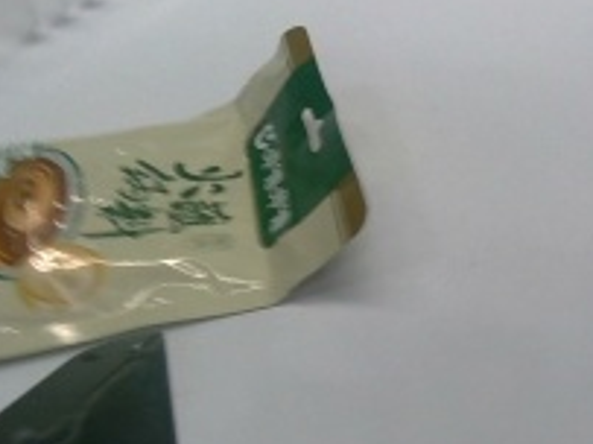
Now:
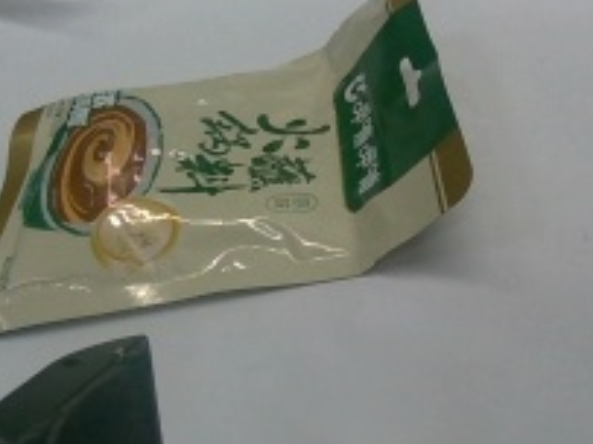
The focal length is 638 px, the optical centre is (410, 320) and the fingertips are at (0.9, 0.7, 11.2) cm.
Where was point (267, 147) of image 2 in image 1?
[184, 192]
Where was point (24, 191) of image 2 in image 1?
out of view
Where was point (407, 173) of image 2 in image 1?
[313, 212]
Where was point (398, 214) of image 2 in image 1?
[306, 248]
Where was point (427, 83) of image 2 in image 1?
[327, 130]
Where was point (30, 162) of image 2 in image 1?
out of view
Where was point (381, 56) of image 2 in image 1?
[286, 108]
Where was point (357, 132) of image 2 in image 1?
[267, 176]
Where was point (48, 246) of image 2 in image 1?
out of view
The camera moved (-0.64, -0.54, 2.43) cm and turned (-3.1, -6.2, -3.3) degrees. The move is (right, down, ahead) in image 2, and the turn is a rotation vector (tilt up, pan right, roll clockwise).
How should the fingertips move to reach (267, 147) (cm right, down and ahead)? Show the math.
Same point in image 1: (184, 192)
Lens distortion: small
Without the rotation = (184, 192) rotated by (3.1, 6.2, 3.3) degrees = (265, 150)
Parallax in y = 150 − 147 = 3 px, too small to triangulate
Depth by eye ≈ 23.5 cm
Right of the camera = (x − centre x) × depth ÷ focal length = (267 − 410) × 23.5 ÷ 638 = -5.3 cm
Down from the camera = (y − centre y) × depth ÷ focal length = (147 − 320) × 23.5 ÷ 638 = -6.4 cm
Offset = (right, down, depth) − fingertips = (-5.3, -6.4, 23.5) − (0.9, 0.7, 11.2) = (-6.2, -7.1, 12.3) cm
Between the fingers? no
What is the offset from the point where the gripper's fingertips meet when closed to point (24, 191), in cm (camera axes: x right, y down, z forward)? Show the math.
Same point in image 1: out of view, so can't triangulate
Depth by eye ≈ 23.1 cm
Right of the camera = (x − centre x) × depth ÷ focal length = (24 − 410) × 23.1 ÷ 638 = -14.0 cm
Down from the camera = (y − centre y) × depth ÷ focal length = (191 − 320) × 23.1 ÷ 638 = -4.7 cm
Offset = (right, down, depth) − fingertips = (-14.0, -4.7, 23.1) − (0.9, 0.7, 11.2) = (-14.9, -5.4, 11.9) cm
Between the fingers? no
